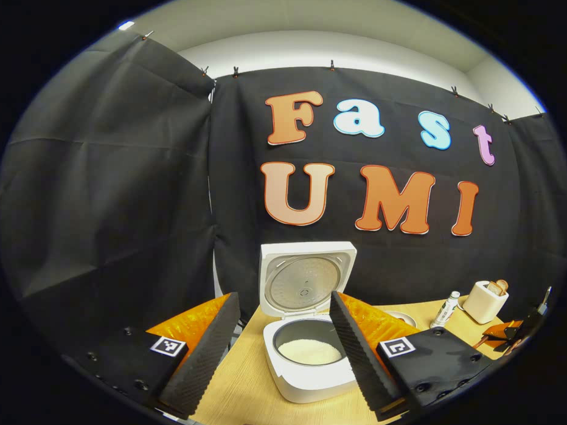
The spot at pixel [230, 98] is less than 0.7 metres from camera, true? no
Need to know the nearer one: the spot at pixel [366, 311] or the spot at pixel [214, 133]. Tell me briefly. The nearer one is the spot at pixel [366, 311].
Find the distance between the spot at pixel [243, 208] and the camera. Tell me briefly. Estimated at 0.974 metres.
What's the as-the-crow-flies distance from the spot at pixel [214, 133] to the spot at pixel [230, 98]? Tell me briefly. That's roughly 0.266 metres.
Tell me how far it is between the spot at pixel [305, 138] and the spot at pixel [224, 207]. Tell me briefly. roughly 0.560 metres
